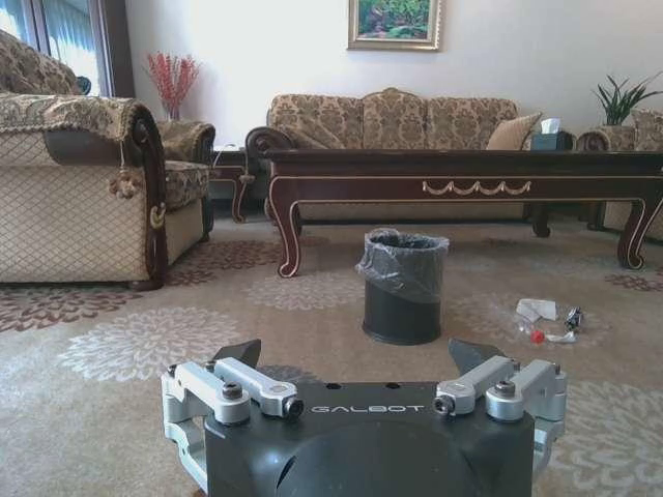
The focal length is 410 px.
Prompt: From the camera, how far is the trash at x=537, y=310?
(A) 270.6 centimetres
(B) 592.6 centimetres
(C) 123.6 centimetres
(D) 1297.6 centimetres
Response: C

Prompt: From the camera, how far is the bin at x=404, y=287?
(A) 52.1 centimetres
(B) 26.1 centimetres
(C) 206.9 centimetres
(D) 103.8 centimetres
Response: D

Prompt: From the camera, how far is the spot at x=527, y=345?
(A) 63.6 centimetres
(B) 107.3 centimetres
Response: B

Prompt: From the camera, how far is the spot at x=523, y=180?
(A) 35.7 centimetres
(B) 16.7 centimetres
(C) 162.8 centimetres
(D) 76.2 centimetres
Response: C

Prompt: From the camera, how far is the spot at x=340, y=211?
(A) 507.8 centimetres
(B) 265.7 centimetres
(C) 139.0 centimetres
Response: B

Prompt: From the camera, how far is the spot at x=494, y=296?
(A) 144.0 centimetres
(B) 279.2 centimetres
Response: A

